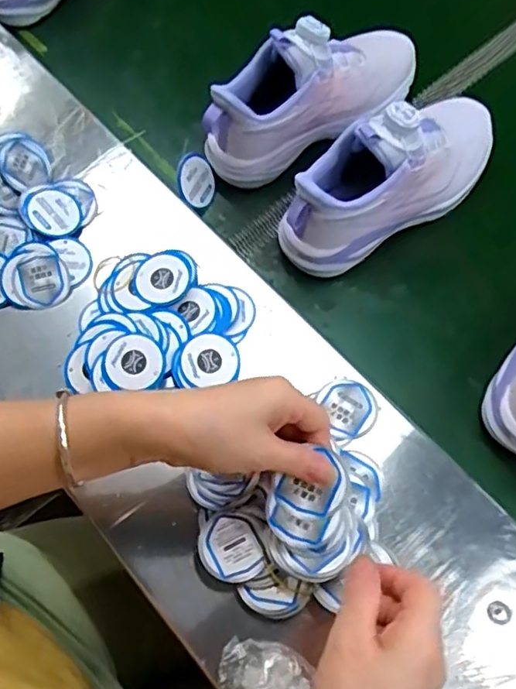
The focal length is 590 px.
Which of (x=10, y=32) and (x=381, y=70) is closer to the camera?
(x=381, y=70)

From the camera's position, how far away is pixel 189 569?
490 mm

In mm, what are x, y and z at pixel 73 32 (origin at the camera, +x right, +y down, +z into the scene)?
(-210, -349, 679)

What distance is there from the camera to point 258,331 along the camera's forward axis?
49.4 cm

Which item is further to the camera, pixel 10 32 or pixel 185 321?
pixel 10 32

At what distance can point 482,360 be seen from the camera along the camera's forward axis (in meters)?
0.529

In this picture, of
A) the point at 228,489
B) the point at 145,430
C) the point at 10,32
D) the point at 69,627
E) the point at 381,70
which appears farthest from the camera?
the point at 10,32

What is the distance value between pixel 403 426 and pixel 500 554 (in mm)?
110

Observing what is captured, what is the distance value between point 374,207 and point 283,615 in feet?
1.048

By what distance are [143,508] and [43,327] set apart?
0.179 meters

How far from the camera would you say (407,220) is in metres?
0.542

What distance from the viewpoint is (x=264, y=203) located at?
579 mm

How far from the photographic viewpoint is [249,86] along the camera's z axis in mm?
548

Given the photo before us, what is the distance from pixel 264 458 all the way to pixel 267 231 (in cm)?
27.7

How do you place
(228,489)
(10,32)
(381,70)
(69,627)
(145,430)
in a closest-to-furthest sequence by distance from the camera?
(145,430) → (228,489) → (69,627) → (381,70) → (10,32)

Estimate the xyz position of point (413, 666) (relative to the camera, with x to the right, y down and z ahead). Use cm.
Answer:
(7.6, 15.9, 28.8)

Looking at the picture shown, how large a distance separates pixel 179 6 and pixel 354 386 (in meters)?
0.475

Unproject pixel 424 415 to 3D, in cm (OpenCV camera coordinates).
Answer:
(13.3, 6.0, 49.9)

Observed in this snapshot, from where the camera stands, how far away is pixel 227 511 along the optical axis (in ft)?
1.359

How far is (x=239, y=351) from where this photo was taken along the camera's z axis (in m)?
0.484

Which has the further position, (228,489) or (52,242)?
(52,242)

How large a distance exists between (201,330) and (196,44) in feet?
1.271

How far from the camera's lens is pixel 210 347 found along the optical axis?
474mm
